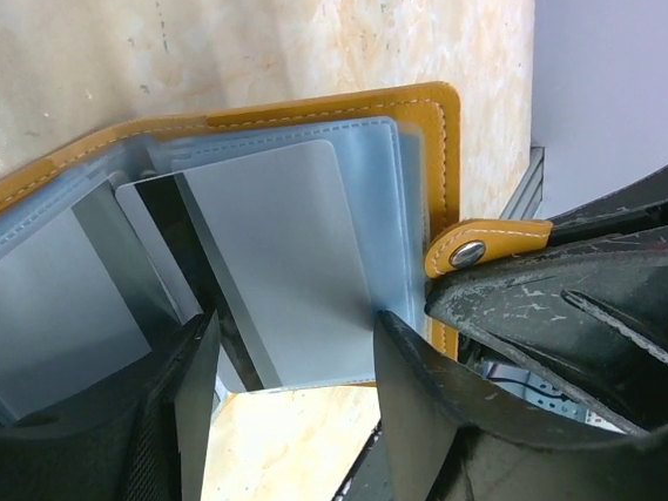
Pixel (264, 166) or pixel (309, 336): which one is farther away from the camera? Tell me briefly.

Pixel (309, 336), I'd say.

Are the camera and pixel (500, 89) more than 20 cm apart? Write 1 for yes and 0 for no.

1

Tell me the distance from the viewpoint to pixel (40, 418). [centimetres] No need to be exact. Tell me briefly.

7 cm, roughly.

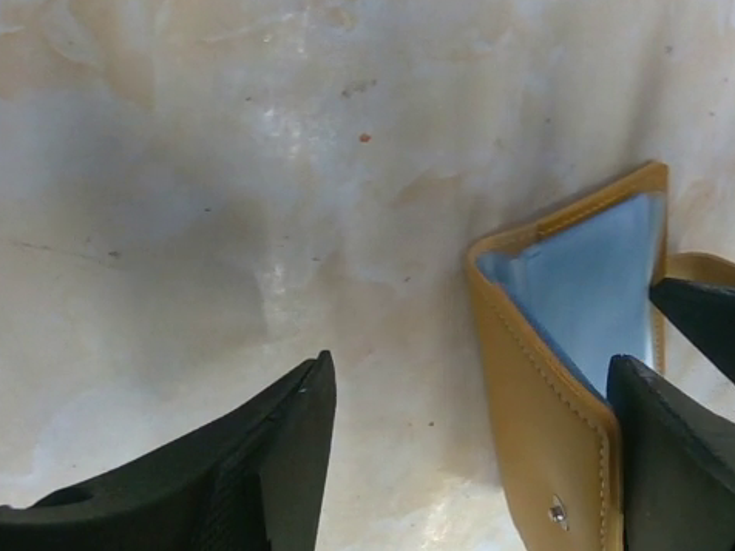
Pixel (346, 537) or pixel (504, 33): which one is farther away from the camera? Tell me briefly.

Pixel (346, 537), I'd say.

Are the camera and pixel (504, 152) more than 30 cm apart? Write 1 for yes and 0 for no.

0

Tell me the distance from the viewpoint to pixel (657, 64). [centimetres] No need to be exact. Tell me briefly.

19 cm, roughly.

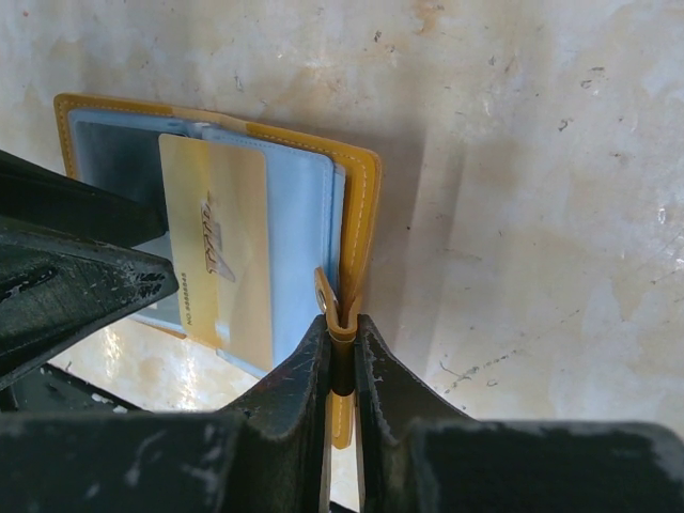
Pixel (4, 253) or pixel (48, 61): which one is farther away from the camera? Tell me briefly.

Pixel (48, 61), I'd say.

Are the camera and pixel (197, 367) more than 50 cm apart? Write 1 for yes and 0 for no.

0

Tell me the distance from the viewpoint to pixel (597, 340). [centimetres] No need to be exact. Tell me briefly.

14 cm, roughly.

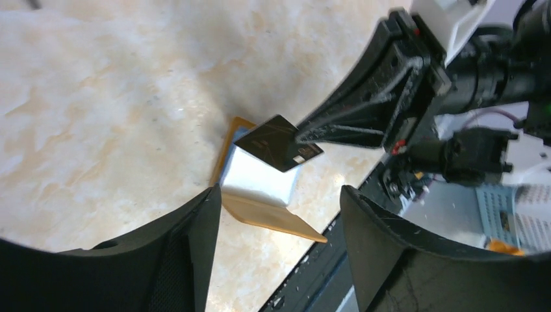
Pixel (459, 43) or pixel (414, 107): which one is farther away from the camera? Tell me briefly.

Pixel (414, 107), I'd say.

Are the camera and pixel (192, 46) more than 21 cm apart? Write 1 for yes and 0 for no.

1

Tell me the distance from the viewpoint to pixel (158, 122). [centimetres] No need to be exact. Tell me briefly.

25 cm, roughly.

